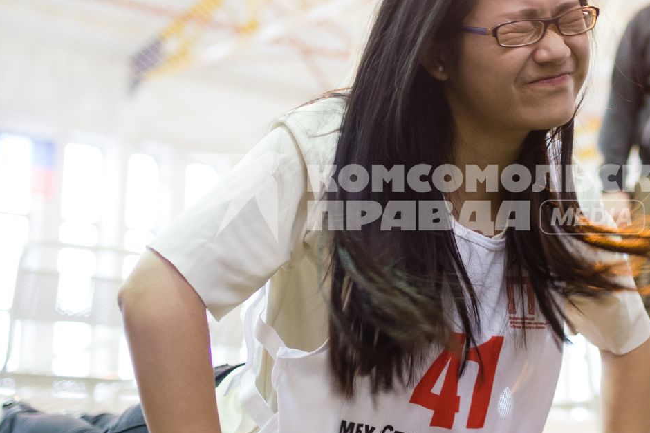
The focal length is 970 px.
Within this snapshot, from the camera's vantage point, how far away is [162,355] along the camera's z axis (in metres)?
0.94

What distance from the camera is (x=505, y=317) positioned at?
1110 millimetres

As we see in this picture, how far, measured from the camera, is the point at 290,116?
3.54 feet

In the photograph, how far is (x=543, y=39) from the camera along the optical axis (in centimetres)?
107

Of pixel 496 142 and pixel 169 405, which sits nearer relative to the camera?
pixel 169 405

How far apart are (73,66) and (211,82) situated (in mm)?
1308

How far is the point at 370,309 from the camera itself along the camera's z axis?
3.30 ft

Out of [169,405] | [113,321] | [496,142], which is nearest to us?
[169,405]

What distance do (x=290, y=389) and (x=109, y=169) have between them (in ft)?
26.1

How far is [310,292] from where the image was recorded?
108 cm

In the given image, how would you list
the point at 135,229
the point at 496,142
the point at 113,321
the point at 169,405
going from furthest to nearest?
the point at 135,229 > the point at 113,321 > the point at 496,142 > the point at 169,405

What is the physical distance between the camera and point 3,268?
4.41 meters

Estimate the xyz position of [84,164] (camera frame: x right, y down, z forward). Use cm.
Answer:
(-204, -45, 864)

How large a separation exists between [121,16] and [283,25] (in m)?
1.86

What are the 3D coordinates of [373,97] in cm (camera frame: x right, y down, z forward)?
(5, -13, 108)

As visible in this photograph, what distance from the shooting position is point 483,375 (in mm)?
1087

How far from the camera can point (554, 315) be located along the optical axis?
3.70ft

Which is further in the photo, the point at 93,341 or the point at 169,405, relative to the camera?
the point at 93,341

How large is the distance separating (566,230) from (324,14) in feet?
18.9

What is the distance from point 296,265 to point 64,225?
299 inches

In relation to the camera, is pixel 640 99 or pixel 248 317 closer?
pixel 248 317

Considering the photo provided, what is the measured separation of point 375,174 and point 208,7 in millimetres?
7079

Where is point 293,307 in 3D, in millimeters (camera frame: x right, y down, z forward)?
(-34, 101, 1093)
